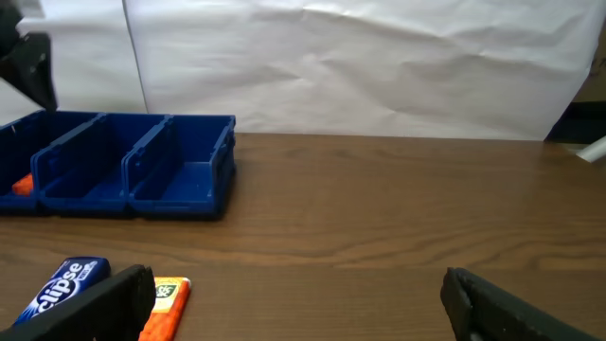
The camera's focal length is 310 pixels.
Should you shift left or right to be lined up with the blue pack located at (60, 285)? I'd say left.
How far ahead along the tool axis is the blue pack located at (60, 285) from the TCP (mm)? 105 mm in the pointing direction.
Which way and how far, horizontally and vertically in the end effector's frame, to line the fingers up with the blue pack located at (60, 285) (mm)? It's 205 mm to the left and 131 mm down.
